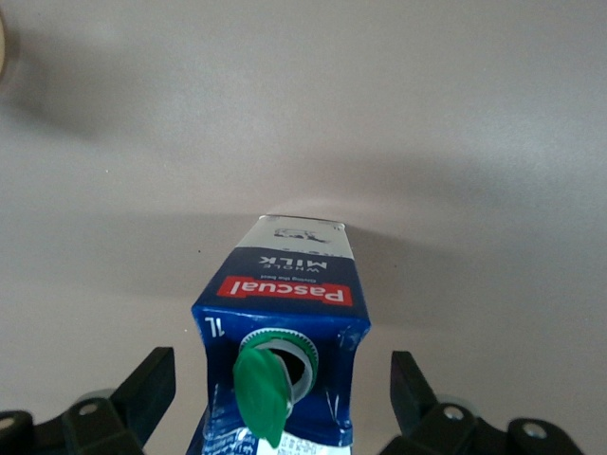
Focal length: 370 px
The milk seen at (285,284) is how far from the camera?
0.170 m
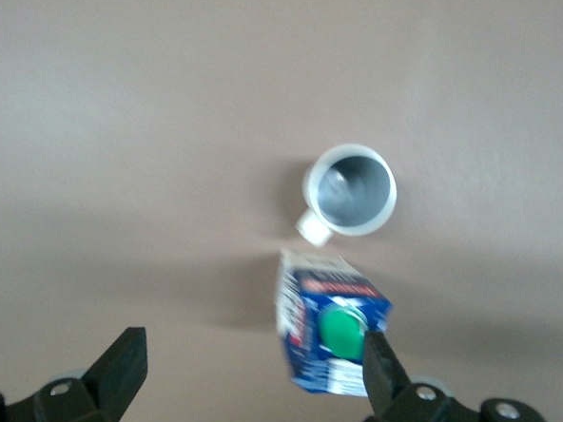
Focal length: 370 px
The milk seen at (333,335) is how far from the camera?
0.272 m
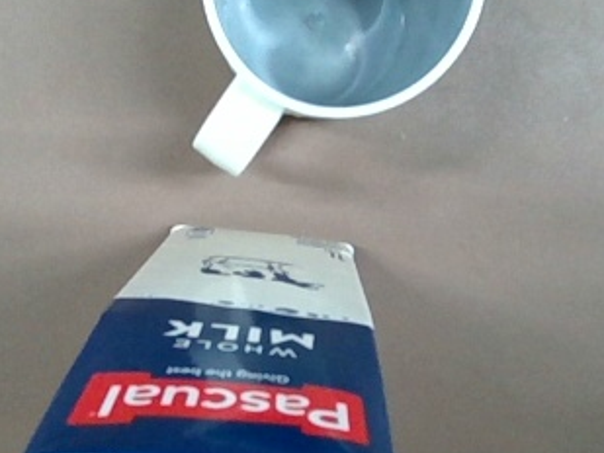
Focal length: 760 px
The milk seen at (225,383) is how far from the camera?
0.162 m
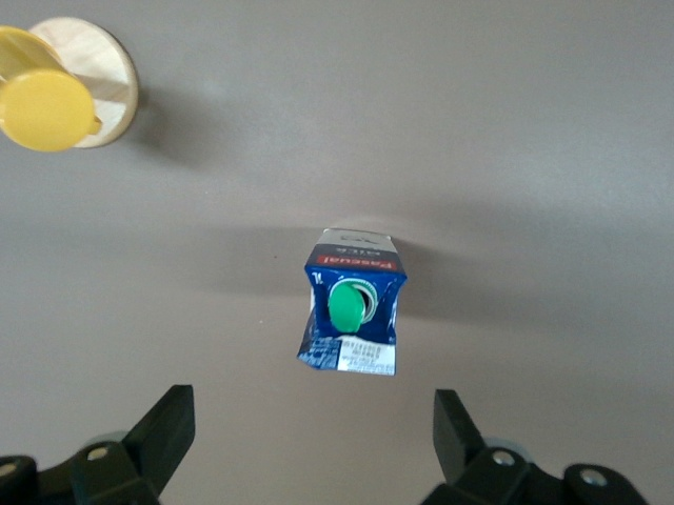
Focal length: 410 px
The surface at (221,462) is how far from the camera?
0.532 m
